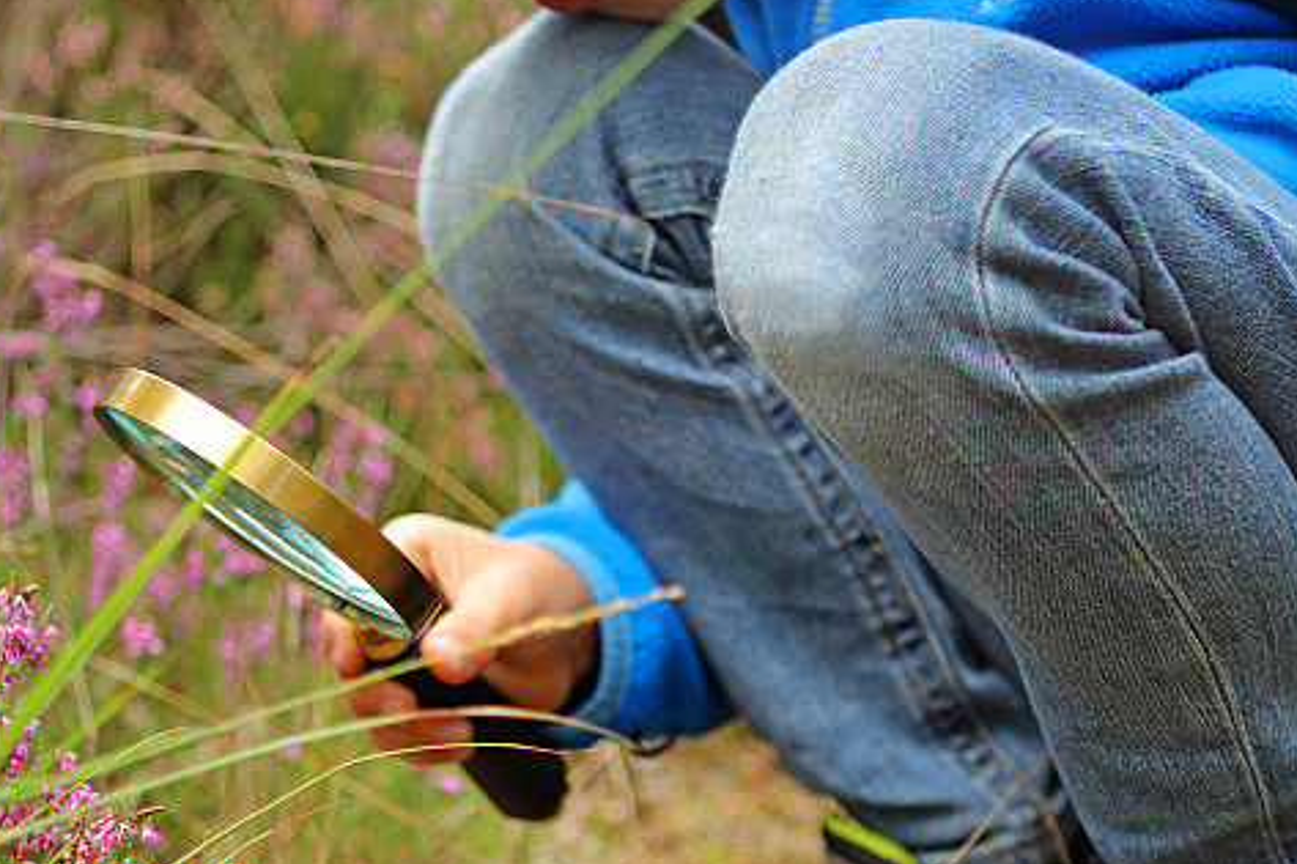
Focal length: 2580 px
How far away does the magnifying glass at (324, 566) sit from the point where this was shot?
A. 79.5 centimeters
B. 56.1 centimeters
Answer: A. 79.5 centimeters
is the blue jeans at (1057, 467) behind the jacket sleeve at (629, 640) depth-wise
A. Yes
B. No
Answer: B. No
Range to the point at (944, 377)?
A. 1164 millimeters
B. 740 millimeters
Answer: B. 740 millimeters
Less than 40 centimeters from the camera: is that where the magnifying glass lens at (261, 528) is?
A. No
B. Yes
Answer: A. No
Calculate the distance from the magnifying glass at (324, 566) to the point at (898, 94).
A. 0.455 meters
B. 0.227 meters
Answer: B. 0.227 meters
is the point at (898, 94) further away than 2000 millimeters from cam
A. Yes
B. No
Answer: B. No
